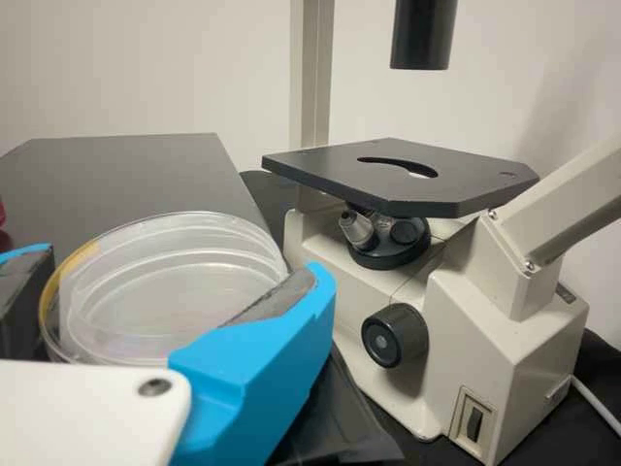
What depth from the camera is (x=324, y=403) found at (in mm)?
141

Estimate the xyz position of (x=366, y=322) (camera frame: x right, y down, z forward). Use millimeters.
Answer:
(40, 66, 309)

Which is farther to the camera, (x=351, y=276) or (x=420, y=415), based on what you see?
(x=351, y=276)

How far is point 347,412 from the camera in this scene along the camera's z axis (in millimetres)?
138

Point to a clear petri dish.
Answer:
(166, 282)

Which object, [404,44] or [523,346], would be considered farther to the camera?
[404,44]

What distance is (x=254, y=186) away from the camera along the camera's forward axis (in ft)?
2.584

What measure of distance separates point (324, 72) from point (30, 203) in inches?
10.88

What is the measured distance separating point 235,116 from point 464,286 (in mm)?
665

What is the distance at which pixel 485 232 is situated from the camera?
10.99 inches

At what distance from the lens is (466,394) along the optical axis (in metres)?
0.287

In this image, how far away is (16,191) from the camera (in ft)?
1.141

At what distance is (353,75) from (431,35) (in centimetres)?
38.9

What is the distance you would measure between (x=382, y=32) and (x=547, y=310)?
47.1cm

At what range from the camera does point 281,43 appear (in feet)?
2.601

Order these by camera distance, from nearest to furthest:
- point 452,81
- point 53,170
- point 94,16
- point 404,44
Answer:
point 404,44, point 53,170, point 452,81, point 94,16

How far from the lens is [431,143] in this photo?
0.583 m

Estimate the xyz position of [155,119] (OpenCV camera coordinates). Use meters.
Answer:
(-0.304, -0.220, 0.836)
